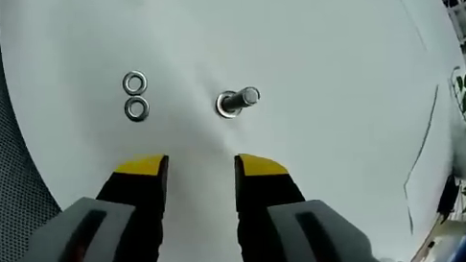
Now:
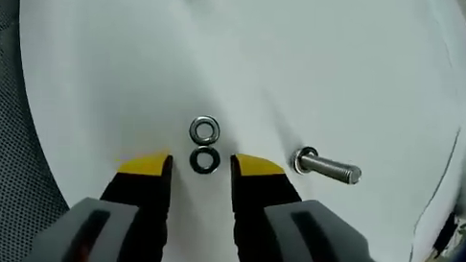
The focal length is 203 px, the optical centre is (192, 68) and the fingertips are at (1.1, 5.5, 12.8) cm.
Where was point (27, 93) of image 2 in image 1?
[10, 97]
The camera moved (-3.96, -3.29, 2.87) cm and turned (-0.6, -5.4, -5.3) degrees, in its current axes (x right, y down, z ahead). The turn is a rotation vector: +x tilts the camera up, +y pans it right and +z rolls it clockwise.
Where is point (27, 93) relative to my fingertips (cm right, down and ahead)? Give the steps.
Same point in image 1: (10, 97)
Lens distortion: too large to triangulate
Depth by eye ≈ 13.6 cm
Right of the camera ≈ -14.9 cm
Down from the camera ≈ 2.3 cm
Offset = (right, down, depth) − fingertips = (-14.9, 2.3, 13.6) − (1.1, 5.5, 12.8) = (-16.0, -3.2, 0.8) cm
Between the fingers? no
